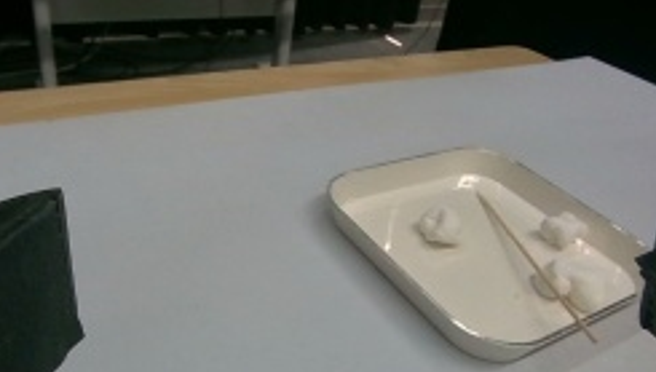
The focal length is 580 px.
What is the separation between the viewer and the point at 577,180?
1.423 ft

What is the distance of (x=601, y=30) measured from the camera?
109.2 centimetres

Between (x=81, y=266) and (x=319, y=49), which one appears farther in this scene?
(x=319, y=49)

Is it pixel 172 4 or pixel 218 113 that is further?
pixel 172 4

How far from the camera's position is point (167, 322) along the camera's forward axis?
258 mm

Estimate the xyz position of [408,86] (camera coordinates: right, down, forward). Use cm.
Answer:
(7.4, -9.2, 54.3)

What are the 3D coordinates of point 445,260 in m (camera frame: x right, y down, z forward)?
(0.065, 0.041, 0.324)

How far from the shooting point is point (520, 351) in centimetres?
26.0

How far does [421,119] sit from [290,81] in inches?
5.50

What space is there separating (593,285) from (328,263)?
13.6 centimetres

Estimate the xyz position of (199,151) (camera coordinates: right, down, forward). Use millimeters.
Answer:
(-87, -23, 389)

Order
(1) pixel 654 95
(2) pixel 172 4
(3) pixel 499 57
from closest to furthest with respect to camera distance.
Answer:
(1) pixel 654 95
(3) pixel 499 57
(2) pixel 172 4

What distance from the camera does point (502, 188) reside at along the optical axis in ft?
1.320

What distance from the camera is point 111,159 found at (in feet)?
1.195

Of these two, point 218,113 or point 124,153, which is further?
point 218,113

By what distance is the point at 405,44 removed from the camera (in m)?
2.548

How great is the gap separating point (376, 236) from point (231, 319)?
0.341 feet

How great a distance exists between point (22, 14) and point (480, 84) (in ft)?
5.166

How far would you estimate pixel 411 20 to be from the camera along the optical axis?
2639 millimetres

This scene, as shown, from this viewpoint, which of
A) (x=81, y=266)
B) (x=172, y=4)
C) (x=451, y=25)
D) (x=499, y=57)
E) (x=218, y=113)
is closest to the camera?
(x=81, y=266)

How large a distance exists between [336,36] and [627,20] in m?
1.588

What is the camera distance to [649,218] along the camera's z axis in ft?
1.319

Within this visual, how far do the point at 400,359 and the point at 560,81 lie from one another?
446 mm
